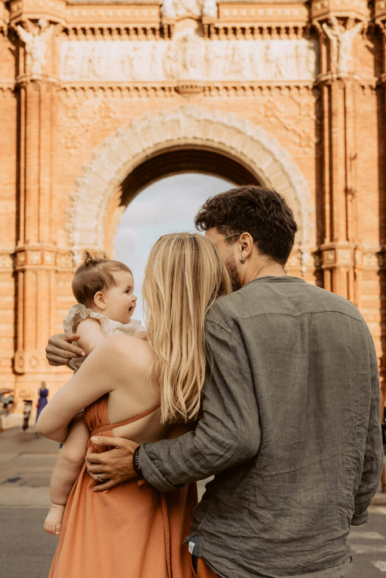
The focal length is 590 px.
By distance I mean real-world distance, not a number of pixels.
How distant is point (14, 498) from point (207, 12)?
52.9 feet

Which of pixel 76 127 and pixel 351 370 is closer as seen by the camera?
pixel 351 370

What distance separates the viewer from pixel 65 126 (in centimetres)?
1919

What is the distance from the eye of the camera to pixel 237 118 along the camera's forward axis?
62.4 ft

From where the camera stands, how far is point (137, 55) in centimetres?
1909

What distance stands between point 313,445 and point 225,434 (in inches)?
12.4

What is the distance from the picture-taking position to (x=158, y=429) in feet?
6.76

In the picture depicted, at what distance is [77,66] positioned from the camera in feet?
62.8

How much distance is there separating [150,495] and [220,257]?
2.87 ft

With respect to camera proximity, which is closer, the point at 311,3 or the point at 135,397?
the point at 135,397

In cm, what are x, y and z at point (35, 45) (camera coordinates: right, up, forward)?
(-491, 761, 1833)

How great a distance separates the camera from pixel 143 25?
62.4 ft

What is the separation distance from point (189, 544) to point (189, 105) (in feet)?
60.3

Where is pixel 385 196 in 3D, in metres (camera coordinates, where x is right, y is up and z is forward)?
(6.18, 2.96, 18.83)

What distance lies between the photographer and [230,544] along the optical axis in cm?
187

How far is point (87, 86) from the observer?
1908 cm

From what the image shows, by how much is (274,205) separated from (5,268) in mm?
17892

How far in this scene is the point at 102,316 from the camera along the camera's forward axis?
270cm

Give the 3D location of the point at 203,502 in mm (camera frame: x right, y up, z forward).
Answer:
(37, -743, 2043)

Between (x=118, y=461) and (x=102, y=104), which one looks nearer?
(x=118, y=461)

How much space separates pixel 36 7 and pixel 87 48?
1.93 meters
